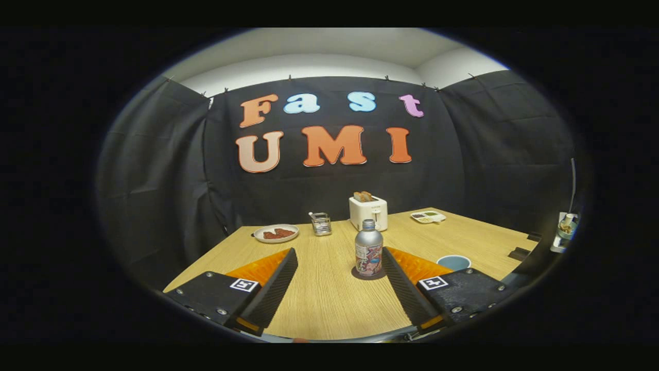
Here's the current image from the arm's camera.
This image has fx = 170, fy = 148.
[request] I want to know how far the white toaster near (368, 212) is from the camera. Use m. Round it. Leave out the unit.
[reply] 0.64
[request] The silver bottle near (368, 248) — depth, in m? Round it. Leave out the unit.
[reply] 0.32
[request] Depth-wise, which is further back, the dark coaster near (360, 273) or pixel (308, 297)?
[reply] dark coaster near (360, 273)
